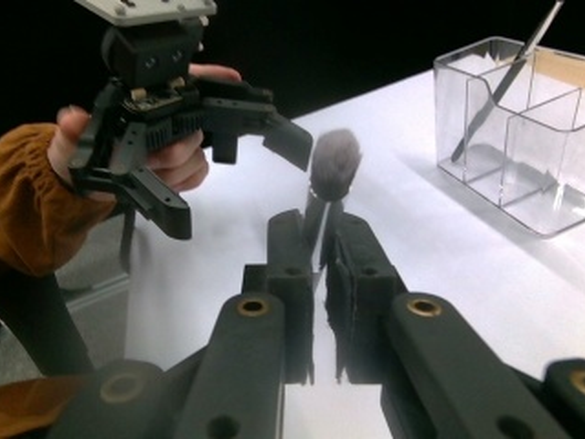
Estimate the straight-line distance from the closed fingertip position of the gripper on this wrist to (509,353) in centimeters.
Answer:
17.8

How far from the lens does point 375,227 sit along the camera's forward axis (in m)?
0.333

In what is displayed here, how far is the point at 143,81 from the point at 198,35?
0.045m

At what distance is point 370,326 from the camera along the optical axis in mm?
77

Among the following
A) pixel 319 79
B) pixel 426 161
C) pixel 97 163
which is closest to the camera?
pixel 97 163

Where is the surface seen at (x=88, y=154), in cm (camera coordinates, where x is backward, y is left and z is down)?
(-20.1, 10.5, -3.4)

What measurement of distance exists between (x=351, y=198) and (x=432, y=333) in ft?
1.020

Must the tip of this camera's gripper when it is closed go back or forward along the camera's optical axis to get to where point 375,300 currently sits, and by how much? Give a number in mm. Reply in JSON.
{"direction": "back", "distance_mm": 38}

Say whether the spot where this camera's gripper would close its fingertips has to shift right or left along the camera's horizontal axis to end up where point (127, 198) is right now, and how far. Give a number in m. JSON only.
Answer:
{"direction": "left", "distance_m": 0.090}

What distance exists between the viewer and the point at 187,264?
1.160 feet

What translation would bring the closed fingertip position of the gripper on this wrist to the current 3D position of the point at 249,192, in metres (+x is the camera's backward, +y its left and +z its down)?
(-0.307, 0.051, -0.034)

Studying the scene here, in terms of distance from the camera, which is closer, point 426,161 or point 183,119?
point 183,119

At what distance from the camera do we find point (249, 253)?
0.345 metres

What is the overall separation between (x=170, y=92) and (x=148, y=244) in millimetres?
189

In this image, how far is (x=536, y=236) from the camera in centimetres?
28.6

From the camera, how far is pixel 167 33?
23.3 centimetres

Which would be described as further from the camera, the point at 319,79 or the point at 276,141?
the point at 319,79

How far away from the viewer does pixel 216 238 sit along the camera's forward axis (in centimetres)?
37.2

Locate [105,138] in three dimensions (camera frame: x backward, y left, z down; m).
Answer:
(-0.221, 0.106, -0.046)

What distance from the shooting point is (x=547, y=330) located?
233mm

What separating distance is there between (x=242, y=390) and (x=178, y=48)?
0.237 metres

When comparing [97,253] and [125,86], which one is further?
[97,253]

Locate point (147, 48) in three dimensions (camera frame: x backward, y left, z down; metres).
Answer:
(-0.223, 0.083, -0.098)

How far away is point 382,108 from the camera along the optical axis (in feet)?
1.631

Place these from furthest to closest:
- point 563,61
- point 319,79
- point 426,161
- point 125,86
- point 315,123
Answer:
1. point 319,79
2. point 315,123
3. point 426,161
4. point 563,61
5. point 125,86

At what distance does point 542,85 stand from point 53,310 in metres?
0.541

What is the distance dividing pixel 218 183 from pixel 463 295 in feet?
0.932
